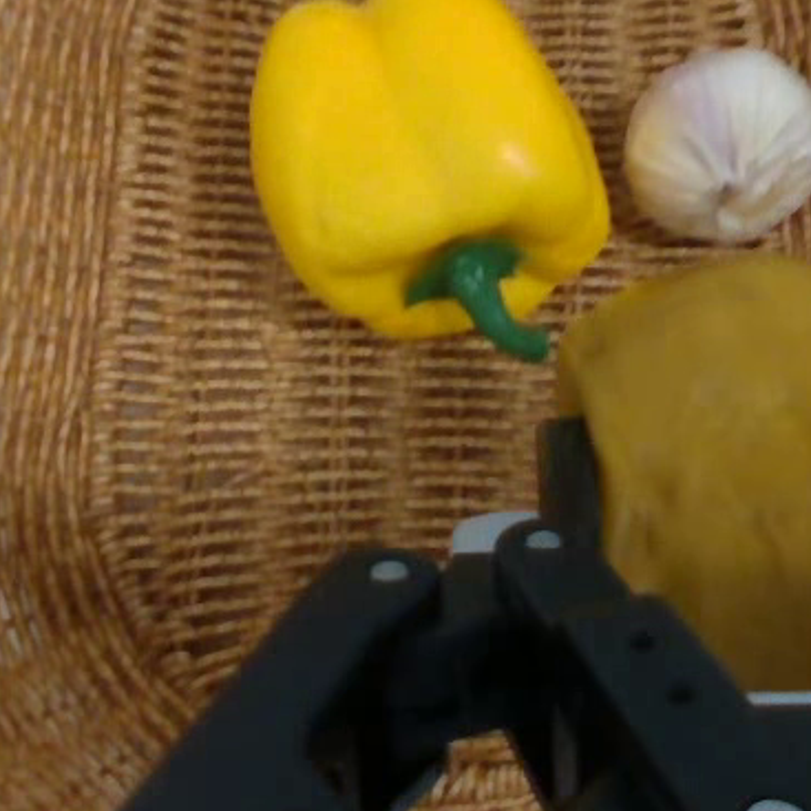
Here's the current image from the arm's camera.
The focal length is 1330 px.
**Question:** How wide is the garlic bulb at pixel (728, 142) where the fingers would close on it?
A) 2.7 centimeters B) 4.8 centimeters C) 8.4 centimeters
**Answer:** B)

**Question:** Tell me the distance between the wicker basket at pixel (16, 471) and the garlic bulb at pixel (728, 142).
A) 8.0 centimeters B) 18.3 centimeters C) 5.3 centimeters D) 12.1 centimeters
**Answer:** B)

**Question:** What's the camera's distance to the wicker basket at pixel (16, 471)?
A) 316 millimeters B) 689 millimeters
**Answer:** A)

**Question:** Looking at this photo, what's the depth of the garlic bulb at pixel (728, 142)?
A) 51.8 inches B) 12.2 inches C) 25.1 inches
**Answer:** B)

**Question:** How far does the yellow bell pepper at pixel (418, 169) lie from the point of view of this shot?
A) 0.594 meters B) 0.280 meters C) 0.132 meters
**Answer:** B)

